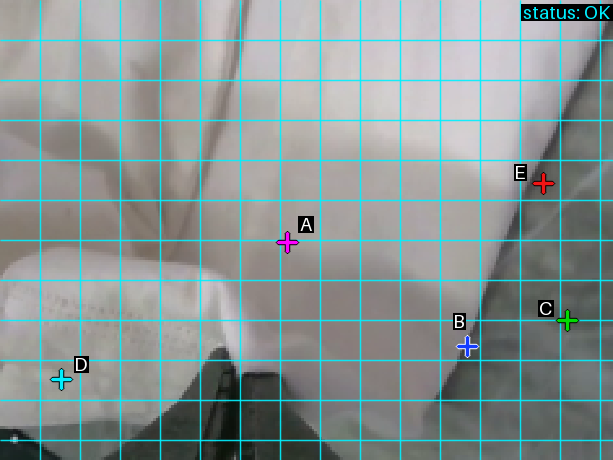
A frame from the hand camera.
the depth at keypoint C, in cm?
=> 20 centimetres
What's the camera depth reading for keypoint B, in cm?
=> 22 centimetres
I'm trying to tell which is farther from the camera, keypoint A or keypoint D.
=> keypoint A
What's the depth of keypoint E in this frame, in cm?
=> 20 centimetres
